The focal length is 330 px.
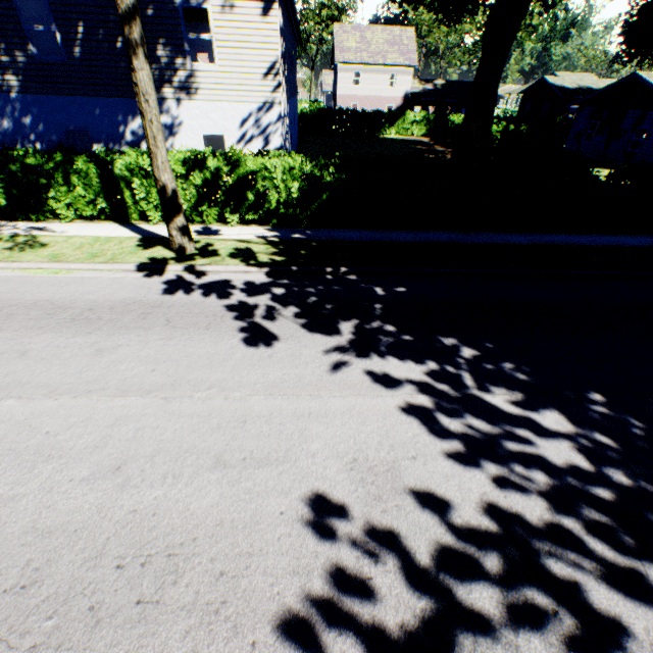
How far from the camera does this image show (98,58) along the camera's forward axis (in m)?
11.0

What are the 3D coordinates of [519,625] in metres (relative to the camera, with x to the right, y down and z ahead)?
(1.81, 2.81, 3.06)

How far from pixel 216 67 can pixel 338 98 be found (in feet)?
137

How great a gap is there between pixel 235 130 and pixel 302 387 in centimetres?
1136

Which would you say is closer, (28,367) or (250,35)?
(28,367)

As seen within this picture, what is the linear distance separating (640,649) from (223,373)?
18.8 ft

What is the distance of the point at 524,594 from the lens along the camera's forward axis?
3258mm

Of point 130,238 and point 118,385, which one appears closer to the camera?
point 118,385

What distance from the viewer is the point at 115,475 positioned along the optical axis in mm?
4094

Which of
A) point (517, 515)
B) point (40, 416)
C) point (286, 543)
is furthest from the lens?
point (40, 416)

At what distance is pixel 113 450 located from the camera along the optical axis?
4.38 meters

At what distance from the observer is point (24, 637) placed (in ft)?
9.50

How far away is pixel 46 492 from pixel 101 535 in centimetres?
100

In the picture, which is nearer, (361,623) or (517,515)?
(361,623)

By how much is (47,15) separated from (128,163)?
413 inches

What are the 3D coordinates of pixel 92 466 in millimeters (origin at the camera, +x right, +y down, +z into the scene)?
(-2998, 1796, 4180)

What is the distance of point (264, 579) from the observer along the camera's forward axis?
10.8ft

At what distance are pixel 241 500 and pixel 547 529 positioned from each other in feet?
11.7

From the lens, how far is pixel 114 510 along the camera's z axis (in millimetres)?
3768

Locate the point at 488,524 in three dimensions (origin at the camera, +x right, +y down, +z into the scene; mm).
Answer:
(1871, 2296, 3777)

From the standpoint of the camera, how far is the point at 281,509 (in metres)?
3.85

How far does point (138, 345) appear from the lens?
241 inches

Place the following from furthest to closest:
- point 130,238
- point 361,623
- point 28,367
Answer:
1. point 130,238
2. point 28,367
3. point 361,623
